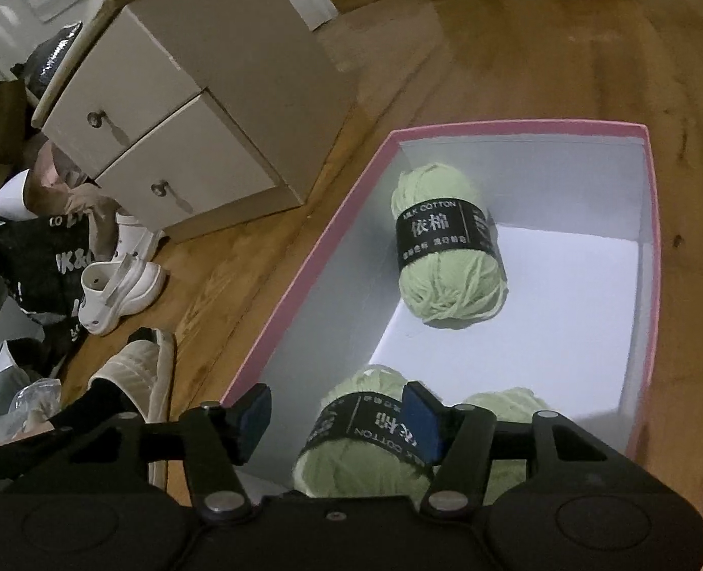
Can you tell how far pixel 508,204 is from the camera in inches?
It's 11.5 inches away.

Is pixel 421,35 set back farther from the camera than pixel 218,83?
Yes

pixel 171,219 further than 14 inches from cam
Yes

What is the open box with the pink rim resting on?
The wooden floor

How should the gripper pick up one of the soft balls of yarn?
Close gently around its middle, over the paper band, so the strands don't snag or come loose.

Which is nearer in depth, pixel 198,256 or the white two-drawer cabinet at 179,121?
The white two-drawer cabinet at 179,121, it seems.

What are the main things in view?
Yarn balls, a box, a drawer cabinet, shoes

